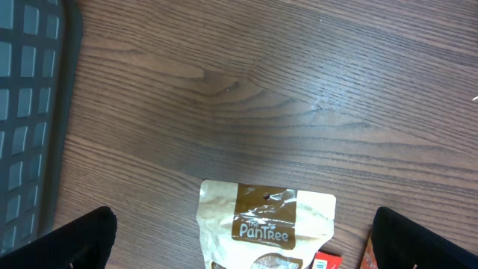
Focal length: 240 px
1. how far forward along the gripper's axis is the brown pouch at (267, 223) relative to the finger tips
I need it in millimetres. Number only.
129
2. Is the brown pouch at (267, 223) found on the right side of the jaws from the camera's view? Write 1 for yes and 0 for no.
1
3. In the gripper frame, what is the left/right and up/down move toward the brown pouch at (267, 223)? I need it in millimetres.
right 30 and down 136
